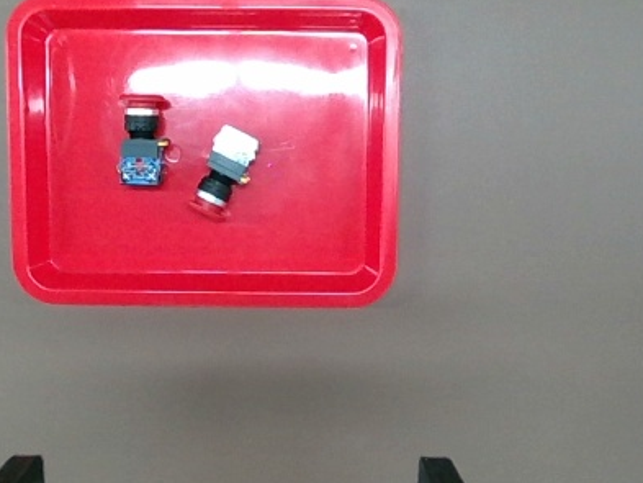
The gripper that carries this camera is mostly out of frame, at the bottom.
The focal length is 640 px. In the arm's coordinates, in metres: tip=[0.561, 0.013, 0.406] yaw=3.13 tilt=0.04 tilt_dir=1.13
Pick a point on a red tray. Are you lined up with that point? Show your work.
Red tray: at (295, 69)
Going straight down, the gripper lands at: (270, 242)
Gap right in the picture ≈ 0.024 m
Gap up in the picture ≈ 0.153 m
Picture right, in the arm's axes = (cos(yaw), sin(yaw)) = (cos(3.13), sin(3.13)) = (-1.000, 0.012)
Picture up, in the arm's axes = (-sin(yaw), cos(yaw)) = (-0.012, -1.000)
Move = gap right × picture right + gap up × picture up = 0.024 × (-1.000, 0.012) + 0.153 × (-0.012, -1.000) = (-0.026, -0.153) m
Target = tip + move = (0.561, 0.013) + (-0.026, -0.153) = (0.535, -0.140) m
Distance to move = √((-0.026)² + (-0.153)²) = 0.155 m
Lined up (within 0.02 m)? 0.155 ≥ 0.02, so no
